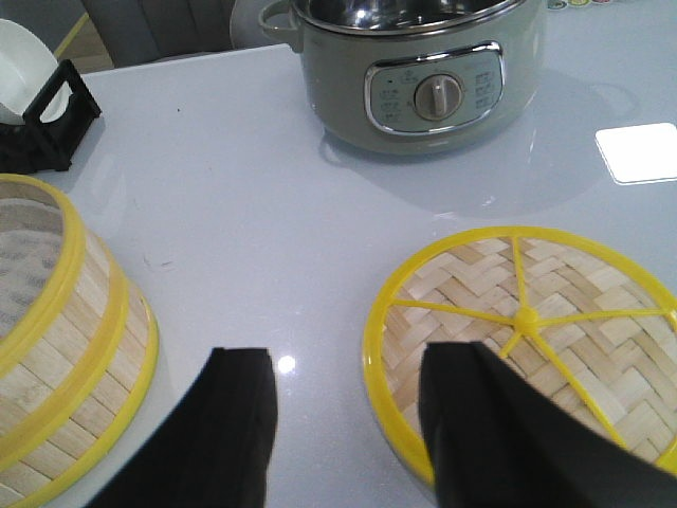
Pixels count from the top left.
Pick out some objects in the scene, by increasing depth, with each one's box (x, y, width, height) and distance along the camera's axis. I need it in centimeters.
- black plastic stand: [419, 343, 258, 165], 8.1 cm
- yellow woven bamboo basket: [0, 175, 158, 333], 33.7 cm
- yellow woven bamboo basket: [363, 226, 314, 259], 34.3 cm
- black plastic stand: [0, 60, 102, 114], 61.4 cm

